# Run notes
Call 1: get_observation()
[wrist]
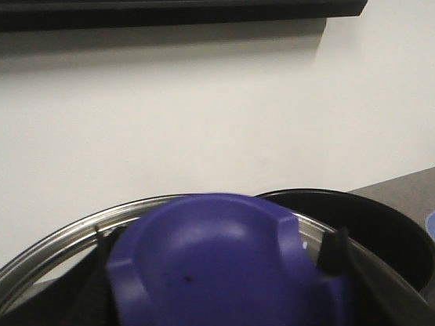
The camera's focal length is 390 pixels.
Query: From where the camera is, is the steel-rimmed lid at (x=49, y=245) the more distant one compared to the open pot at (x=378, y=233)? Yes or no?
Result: No.
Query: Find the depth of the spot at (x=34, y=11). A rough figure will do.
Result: About 35 cm.
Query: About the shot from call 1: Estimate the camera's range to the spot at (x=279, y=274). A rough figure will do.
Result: About 10 cm.
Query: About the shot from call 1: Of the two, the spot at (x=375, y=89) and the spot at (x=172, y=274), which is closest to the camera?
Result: The spot at (x=172, y=274).
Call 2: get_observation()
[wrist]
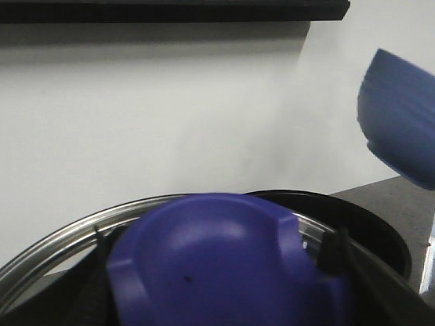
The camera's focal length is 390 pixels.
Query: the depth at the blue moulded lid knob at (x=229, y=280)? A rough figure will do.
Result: About 10 cm.
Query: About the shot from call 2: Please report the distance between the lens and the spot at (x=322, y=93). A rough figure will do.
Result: About 60 cm.
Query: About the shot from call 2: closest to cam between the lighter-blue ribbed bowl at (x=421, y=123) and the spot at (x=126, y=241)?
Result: The spot at (x=126, y=241).
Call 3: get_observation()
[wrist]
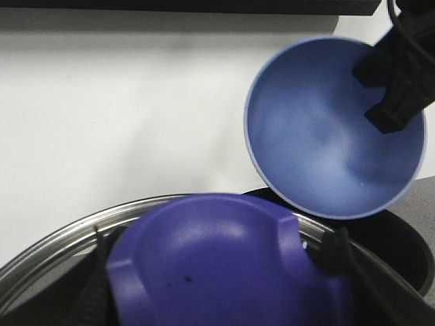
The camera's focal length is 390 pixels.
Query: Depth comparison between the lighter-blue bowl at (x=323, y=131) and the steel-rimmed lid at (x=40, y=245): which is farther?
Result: The lighter-blue bowl.
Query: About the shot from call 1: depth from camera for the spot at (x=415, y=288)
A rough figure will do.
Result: About 28 cm.
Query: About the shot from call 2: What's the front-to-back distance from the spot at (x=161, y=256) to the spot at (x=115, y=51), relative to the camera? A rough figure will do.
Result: About 36 cm.
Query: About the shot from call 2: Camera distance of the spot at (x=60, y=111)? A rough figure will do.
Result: About 45 cm.
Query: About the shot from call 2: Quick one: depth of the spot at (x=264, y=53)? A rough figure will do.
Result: About 53 cm.
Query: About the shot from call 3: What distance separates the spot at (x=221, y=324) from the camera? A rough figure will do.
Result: About 9 cm.
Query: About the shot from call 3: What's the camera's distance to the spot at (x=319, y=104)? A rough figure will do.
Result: About 35 cm.
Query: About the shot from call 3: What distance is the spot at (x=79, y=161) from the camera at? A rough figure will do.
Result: About 48 cm.
